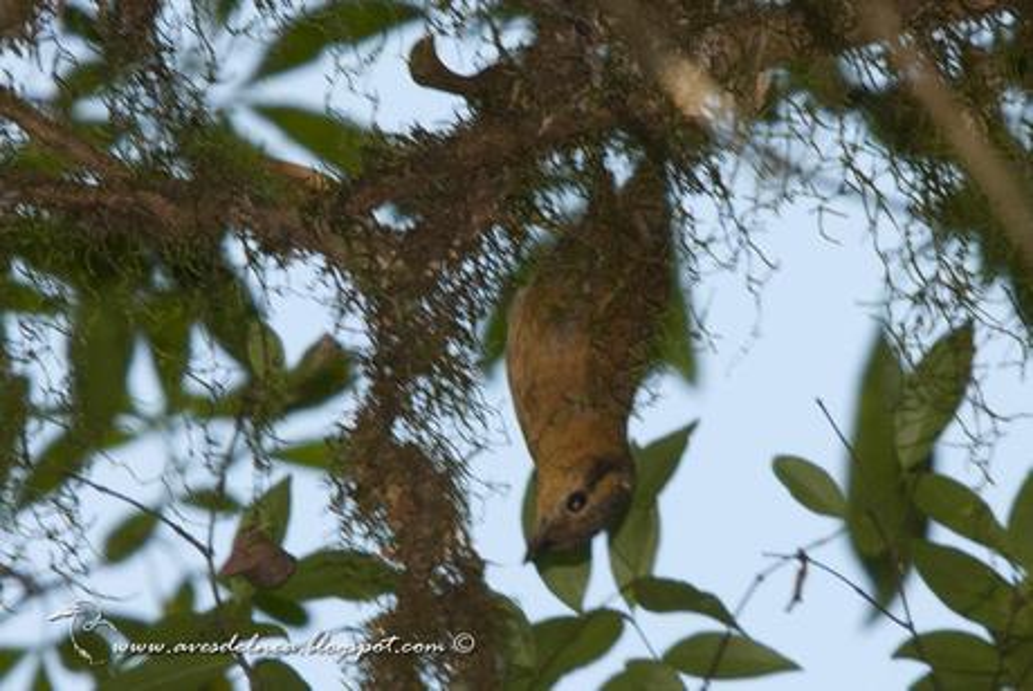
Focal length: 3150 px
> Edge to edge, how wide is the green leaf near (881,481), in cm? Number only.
2.5
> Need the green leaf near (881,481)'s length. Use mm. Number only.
80
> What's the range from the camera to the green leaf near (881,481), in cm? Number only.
93.1
